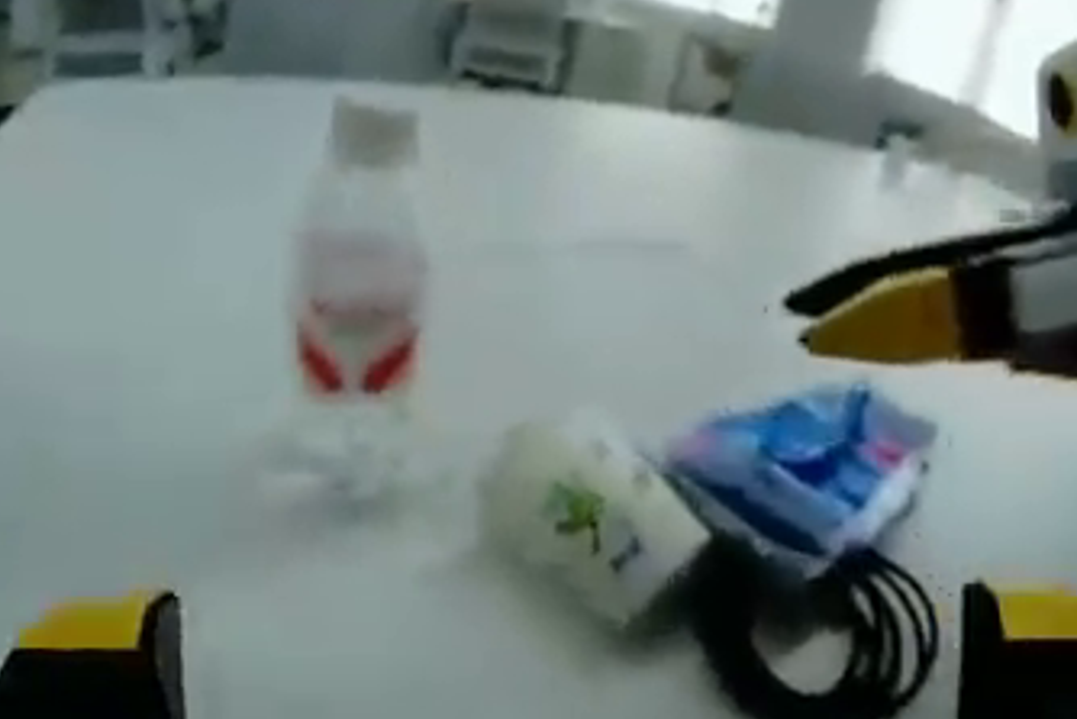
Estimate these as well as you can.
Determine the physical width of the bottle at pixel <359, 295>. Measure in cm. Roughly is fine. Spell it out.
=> Five centimetres
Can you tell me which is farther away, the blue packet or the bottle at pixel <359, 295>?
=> The blue packet
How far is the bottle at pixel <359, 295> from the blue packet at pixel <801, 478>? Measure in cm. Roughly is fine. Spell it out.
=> Twenty-one centimetres
